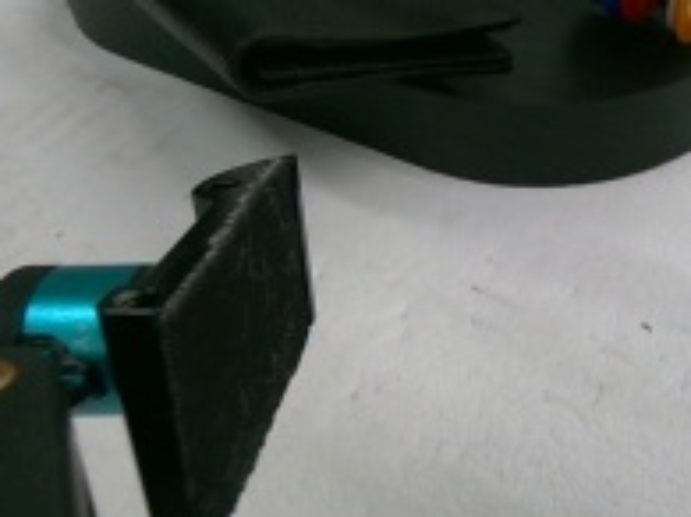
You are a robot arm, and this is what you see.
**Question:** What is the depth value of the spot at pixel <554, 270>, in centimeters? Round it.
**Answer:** 20

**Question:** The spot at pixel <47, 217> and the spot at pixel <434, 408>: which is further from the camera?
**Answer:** spot at pixel <47, 217>

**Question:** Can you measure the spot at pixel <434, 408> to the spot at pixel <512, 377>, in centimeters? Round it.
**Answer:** 2

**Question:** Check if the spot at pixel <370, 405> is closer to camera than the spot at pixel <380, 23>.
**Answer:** Yep

